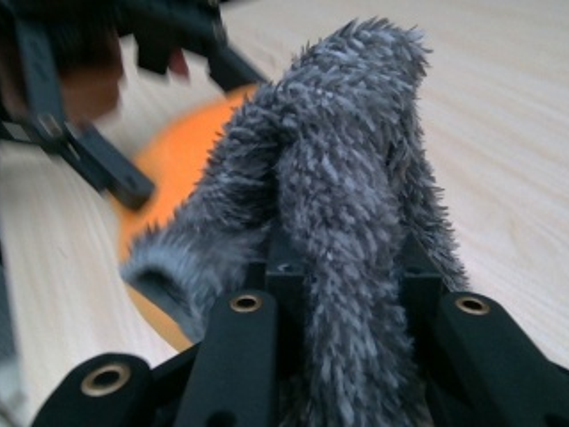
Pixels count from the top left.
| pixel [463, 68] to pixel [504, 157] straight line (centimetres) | 12.4 |
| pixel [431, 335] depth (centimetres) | 6.8 |
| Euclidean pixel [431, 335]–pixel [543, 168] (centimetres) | 22.1 |
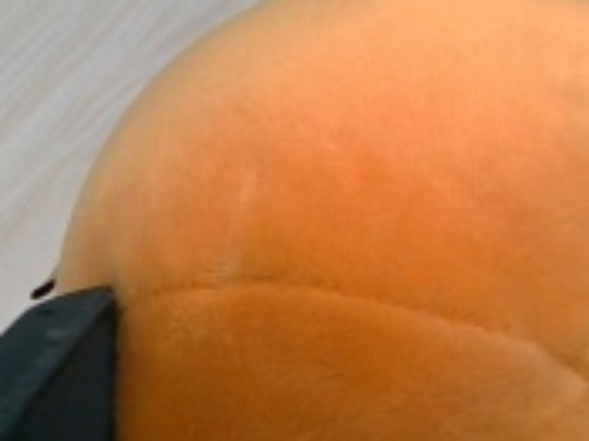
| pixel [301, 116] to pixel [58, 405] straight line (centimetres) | 4.1 |
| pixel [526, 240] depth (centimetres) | 8.2 |
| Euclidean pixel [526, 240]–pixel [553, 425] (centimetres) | 2.1 |
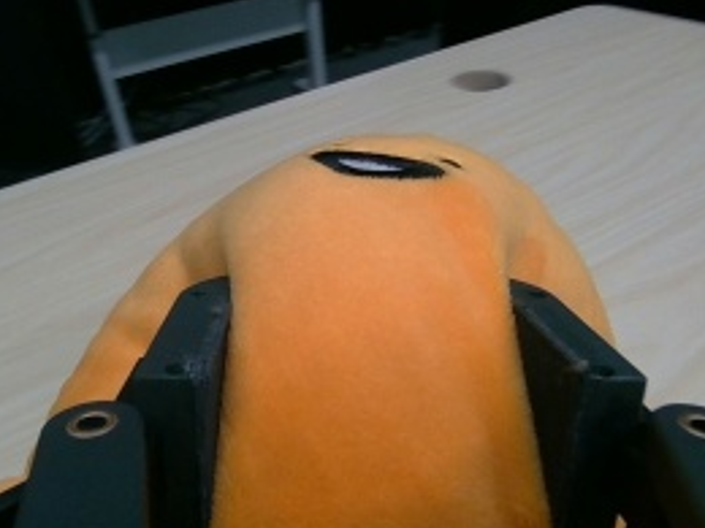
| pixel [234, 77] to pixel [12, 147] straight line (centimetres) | 94.8 |
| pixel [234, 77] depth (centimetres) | 228.6 |
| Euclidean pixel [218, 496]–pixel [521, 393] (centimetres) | 4.5 |
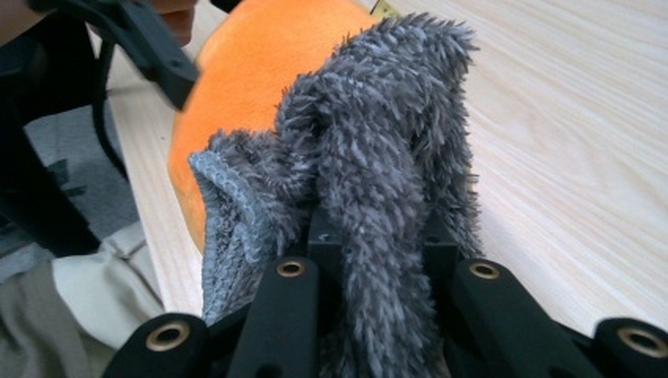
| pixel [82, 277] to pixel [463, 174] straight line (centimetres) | 33.3 |
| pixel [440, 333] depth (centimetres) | 7.1 |
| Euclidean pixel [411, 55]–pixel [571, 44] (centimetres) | 25.3 |
